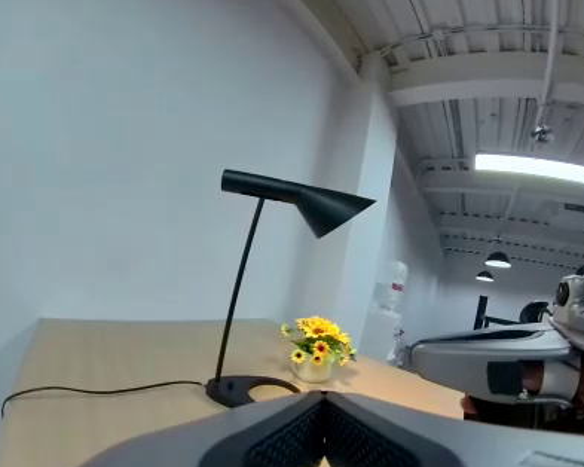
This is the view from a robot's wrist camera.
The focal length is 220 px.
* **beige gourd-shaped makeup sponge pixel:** not found
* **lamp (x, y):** (321, 207)
